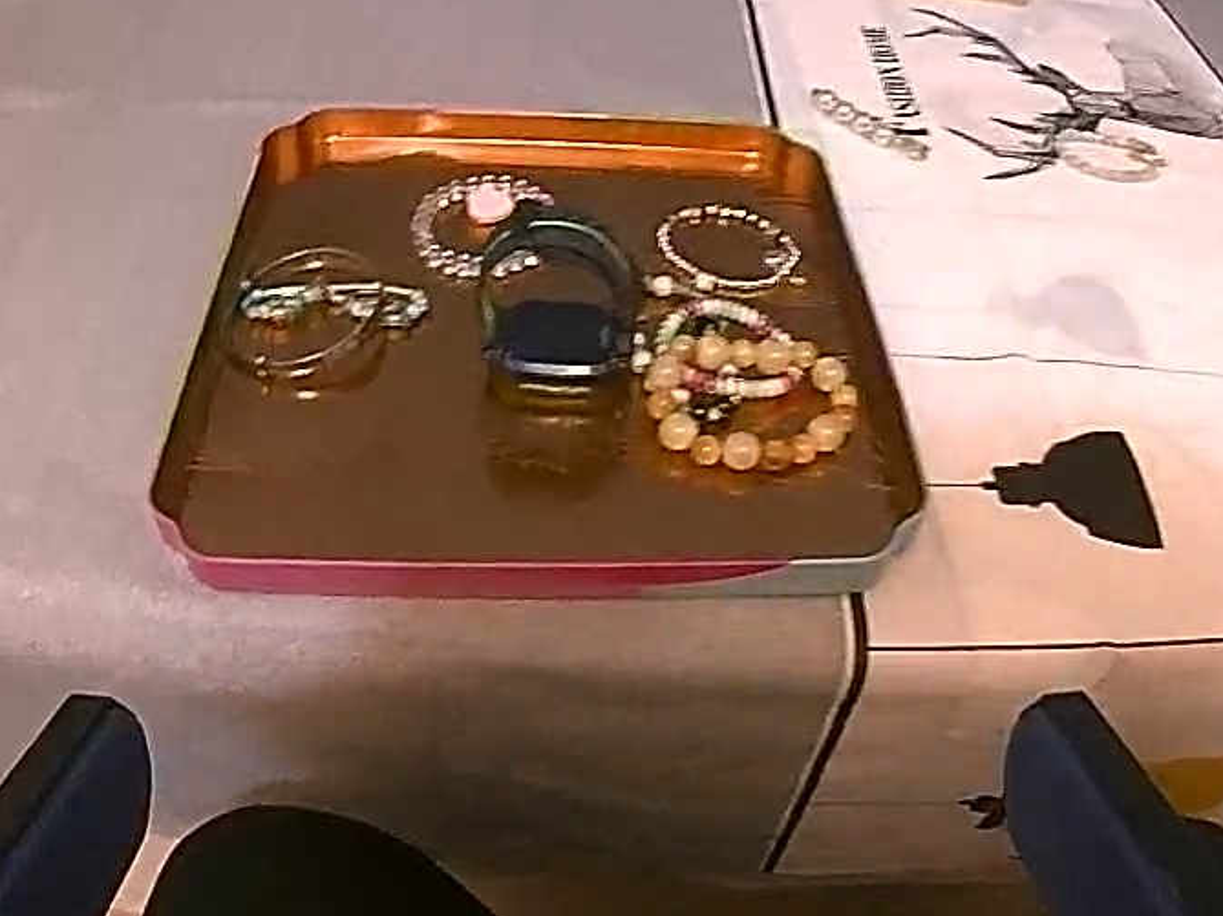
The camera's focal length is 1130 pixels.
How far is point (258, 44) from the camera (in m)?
0.59
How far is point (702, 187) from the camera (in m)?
0.51
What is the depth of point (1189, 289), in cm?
47.4
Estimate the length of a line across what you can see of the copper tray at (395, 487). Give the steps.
True size ≈ 26.0 cm
Edges: (196, 350), (885, 358)
Size in the image = √((885 - 196)² + (358 - 350)²) = 689 px
